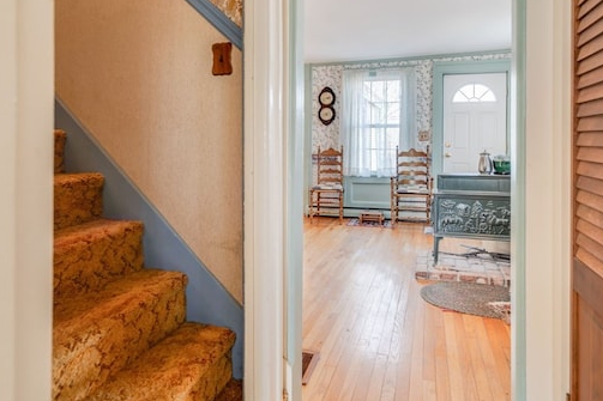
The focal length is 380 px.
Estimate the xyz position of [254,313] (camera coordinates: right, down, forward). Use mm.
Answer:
(-141, 342, 1180)

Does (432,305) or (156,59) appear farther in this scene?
(432,305)

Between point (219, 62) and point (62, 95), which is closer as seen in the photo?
point (219, 62)

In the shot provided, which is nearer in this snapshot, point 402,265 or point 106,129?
point 106,129

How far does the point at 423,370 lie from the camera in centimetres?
183

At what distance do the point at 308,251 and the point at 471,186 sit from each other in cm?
177

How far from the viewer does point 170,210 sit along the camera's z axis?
136cm

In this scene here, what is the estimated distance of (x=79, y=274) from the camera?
1.19 m

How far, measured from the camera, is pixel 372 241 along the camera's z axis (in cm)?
464

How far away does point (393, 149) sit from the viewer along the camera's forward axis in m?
6.01

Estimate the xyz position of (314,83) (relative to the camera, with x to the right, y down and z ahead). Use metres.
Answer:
(0.23, -2.00, 6.33)

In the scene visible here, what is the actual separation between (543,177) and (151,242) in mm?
1307

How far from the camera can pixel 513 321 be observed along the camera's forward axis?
3.86 feet

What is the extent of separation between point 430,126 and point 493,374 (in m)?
4.61

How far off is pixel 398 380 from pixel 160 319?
3.70 feet

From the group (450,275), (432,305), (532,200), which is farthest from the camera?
(450,275)

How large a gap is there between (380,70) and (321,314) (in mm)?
4582

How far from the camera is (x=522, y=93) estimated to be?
3.61 feet

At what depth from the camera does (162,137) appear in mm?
1333

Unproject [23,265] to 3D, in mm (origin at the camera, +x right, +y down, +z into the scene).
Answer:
(-272, 63, 383)

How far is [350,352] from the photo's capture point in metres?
2.02

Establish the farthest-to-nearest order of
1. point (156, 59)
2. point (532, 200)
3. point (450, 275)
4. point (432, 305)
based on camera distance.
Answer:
point (450, 275)
point (432, 305)
point (156, 59)
point (532, 200)

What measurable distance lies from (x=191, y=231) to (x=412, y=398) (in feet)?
3.81
